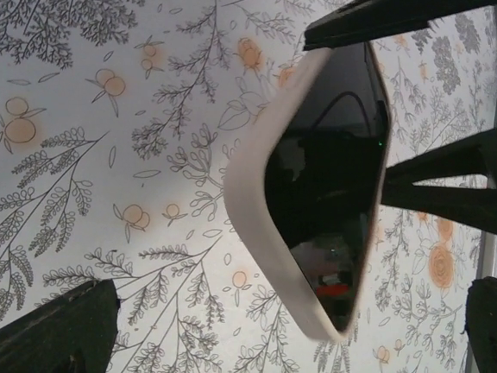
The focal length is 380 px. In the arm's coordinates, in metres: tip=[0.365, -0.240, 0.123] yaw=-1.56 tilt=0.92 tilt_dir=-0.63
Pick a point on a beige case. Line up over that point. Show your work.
Beige case: at (245, 200)
Where the gripper would land: (151, 283)
Error right in the image ≈ -0.006 m, ignoring height (the point only appears right of the landing spot because of the viewpoint)
Error up in the image ≈ 0.026 m
Image right, in the arm's axes = (cos(yaw), sin(yaw)) = (cos(-1.56), sin(-1.56)) = (0.011, -1.000)
Image up, in the arm's axes = (-sin(yaw), cos(yaw)) = (1.000, 0.011)
Move = error right × image right + error up × image up = -0.006 × (0.011, -1.000) + 0.026 × (1.000, 0.011) = (0.026, 0.006) m
Goal = tip + move = (0.365, -0.240) + (0.026, 0.006) = (0.391, -0.234) m
Length of the move = √(0.026² + 0.006²) = 0.027 m
Lined up before the move (within 0.02 m)? 0.027 ≥ 0.02, so no
